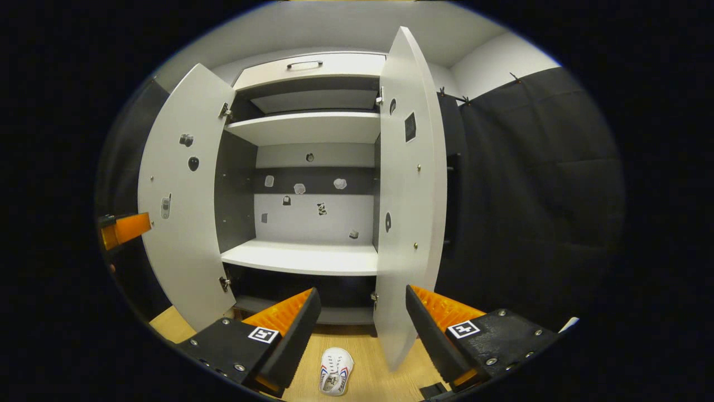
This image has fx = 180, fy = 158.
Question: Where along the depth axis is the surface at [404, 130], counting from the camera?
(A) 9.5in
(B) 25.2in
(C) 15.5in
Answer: (A)

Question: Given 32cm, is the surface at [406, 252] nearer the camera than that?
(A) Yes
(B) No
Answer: (A)

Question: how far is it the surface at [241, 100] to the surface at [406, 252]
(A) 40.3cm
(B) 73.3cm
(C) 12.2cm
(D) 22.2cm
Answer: (B)

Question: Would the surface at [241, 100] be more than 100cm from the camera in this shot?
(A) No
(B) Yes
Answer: (A)

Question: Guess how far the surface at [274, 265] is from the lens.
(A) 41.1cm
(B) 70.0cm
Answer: (A)

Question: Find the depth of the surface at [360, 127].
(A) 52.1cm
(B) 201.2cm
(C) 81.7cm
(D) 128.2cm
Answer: (A)

